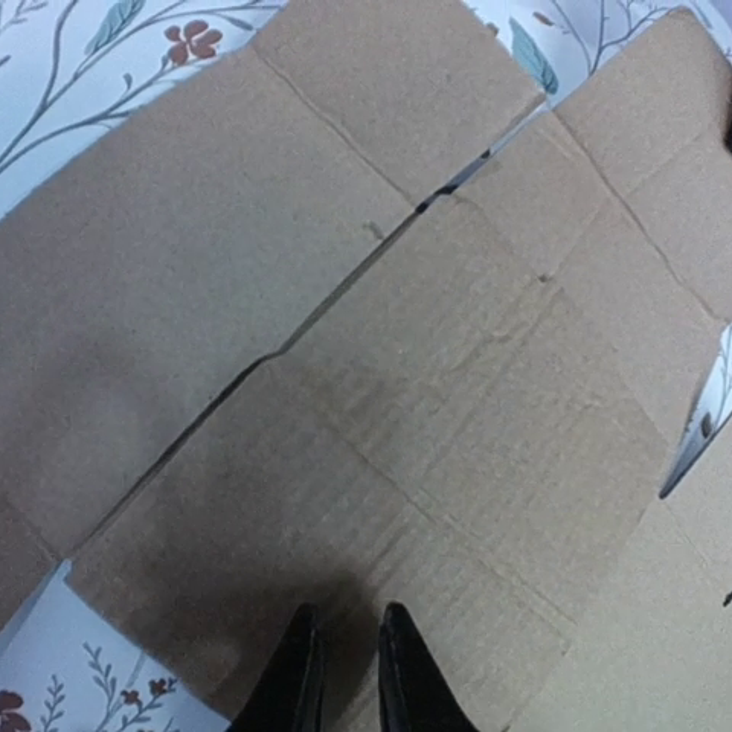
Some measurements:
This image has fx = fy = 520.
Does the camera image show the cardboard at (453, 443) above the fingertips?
Yes.
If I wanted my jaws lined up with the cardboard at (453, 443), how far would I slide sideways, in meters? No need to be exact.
Approximately 0.02 meters to the right.
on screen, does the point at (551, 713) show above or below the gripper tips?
The point at (551, 713) appears below the gripper tips in the photo.
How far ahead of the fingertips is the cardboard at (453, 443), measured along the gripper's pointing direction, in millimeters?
Around 35 millimeters forward.
